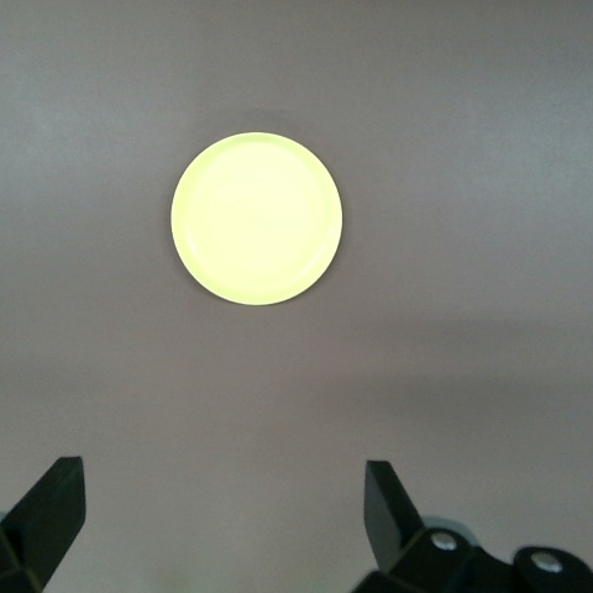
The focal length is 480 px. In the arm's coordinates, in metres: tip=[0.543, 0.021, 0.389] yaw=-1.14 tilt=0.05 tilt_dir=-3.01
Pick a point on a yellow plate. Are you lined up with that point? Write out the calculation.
Yellow plate: at (256, 216)
Spot straight below the gripper: (253, 296)
Error right in the image ≈ 0.004 m
Error up in the image ≈ 0.088 m
Image right, in the arm's axes = (cos(yaw), sin(yaw)) = (cos(-1.14), sin(-1.14)) = (0.418, -0.909)
Image up, in the arm's axes = (-sin(yaw), cos(yaw)) = (0.909, 0.418)
Move = error right × image right + error up × image up = 0.004 × (0.418, -0.909) + 0.088 × (0.909, 0.418) = (0.082, 0.033) m
New position = tip + move = (0.543, 0.021) + (0.082, 0.033) = (0.625, 0.054) m
Distance to move = √(0.082² + 0.033²) = 0.088 m
Lined up (within 0.02 m)? 0.088 ≥ 0.02, so no
